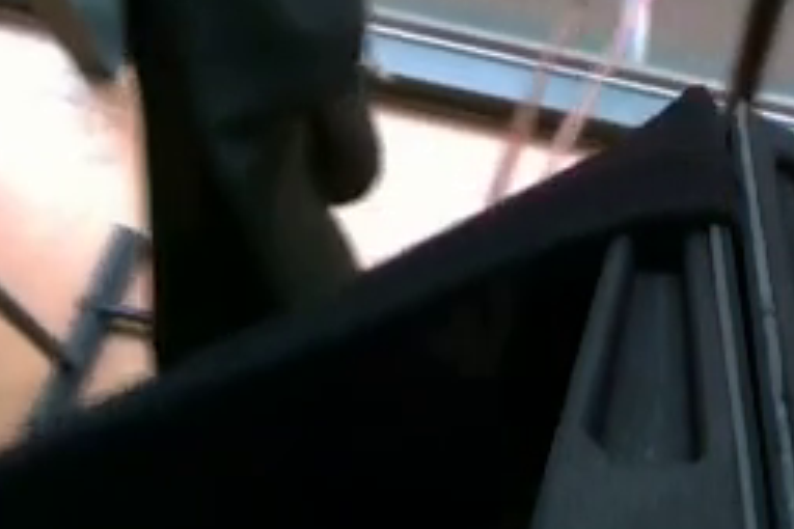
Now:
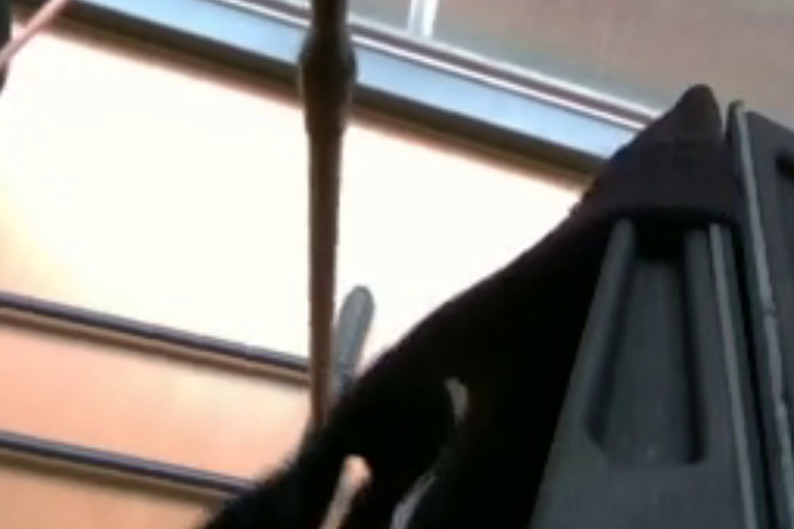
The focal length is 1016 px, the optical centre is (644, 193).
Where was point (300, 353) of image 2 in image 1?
hidden
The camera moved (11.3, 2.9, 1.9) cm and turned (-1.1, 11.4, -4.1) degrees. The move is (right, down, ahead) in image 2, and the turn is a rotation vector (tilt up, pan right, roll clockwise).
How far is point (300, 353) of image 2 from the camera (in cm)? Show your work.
Match in image 1: hidden, so can't triangulate
Depth ≈ 126.7 cm
